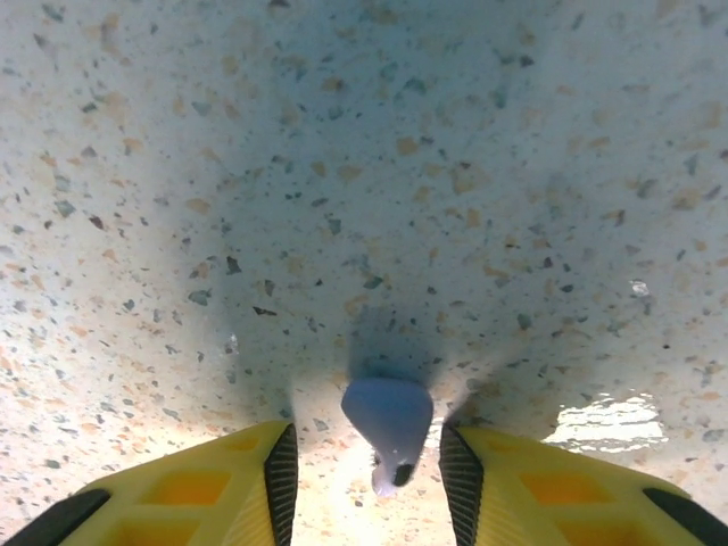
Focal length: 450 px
1. How much larger is the depth of the spot at column 560, row 387 than that of the spot at column 646, row 146? Answer in cm. A rough figure will do. Format: JSON
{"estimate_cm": 2}
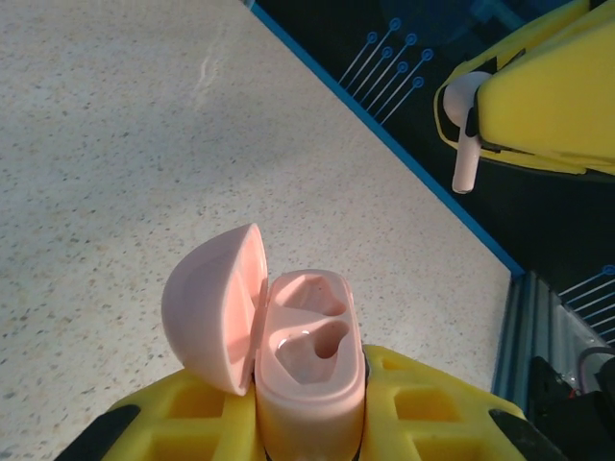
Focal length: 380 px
2. How much larger is the depth of the spot at column 471, row 52 than that of the spot at column 344, row 292? Answer in cm. A rough figure will do. Format: JSON
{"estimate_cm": 48}
